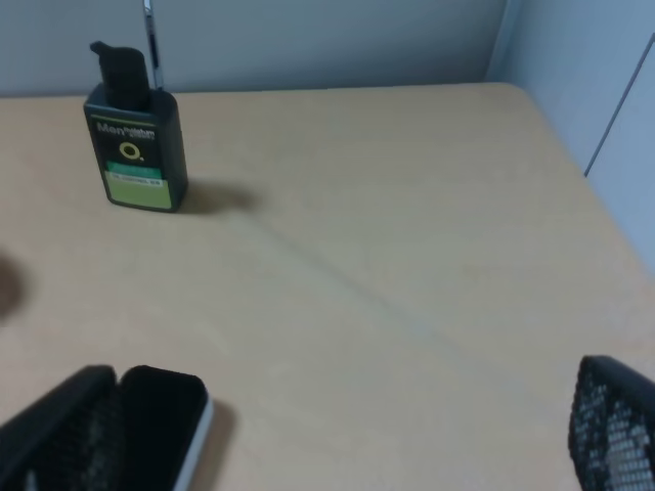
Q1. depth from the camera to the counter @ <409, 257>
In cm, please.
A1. 52.3

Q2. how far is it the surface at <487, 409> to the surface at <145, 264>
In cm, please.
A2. 27.9

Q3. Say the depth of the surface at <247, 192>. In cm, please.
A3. 56.4

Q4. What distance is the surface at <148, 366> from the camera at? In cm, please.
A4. 40.6

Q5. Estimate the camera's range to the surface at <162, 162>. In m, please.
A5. 0.498

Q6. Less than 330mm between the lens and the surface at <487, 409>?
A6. no

